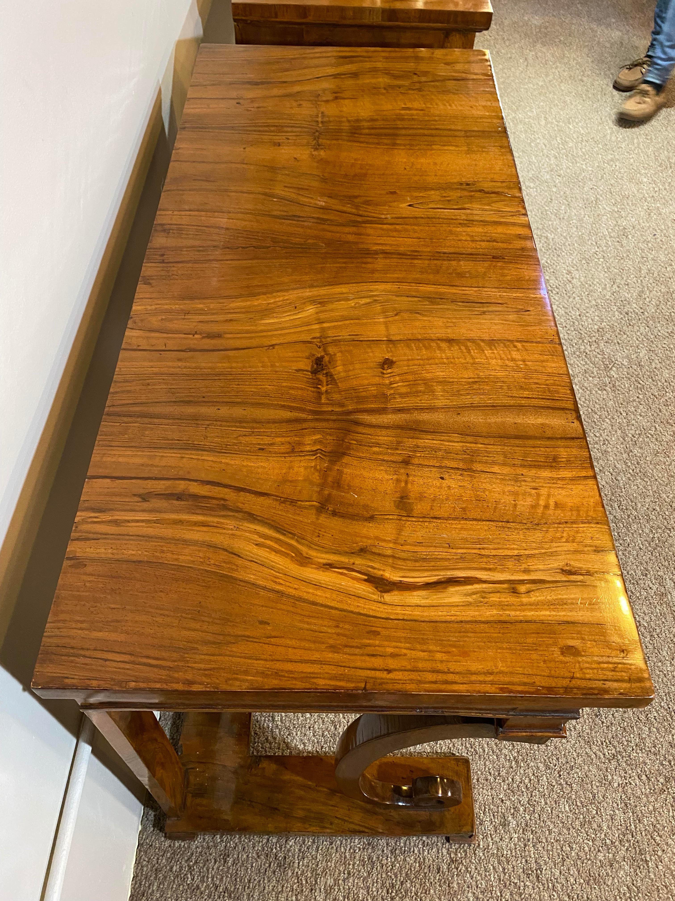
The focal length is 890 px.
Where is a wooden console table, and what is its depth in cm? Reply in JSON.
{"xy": [336, 457], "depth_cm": 85.0}
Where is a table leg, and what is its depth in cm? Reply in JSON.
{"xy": [145, 753], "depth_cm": 97.6}
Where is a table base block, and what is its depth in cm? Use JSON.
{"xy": [301, 791], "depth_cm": 118.8}
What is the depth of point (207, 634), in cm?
76.3
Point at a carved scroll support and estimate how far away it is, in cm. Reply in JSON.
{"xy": [421, 732], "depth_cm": 92.4}
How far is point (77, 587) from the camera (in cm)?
78.3
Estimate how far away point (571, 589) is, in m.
0.789
